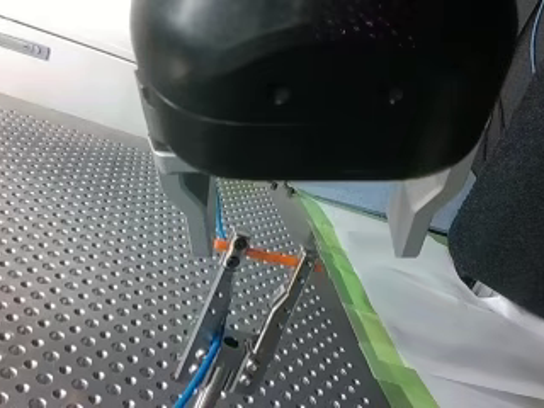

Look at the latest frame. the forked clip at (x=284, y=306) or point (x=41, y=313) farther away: point (x=41, y=313)
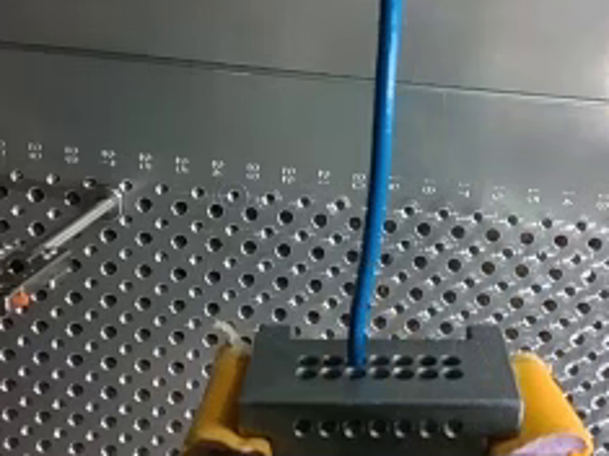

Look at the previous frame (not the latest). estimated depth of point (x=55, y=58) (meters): 1.151
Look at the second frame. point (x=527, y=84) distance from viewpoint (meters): 0.420
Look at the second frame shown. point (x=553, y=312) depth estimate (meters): 0.453
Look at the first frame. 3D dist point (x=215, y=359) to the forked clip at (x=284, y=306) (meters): 0.032
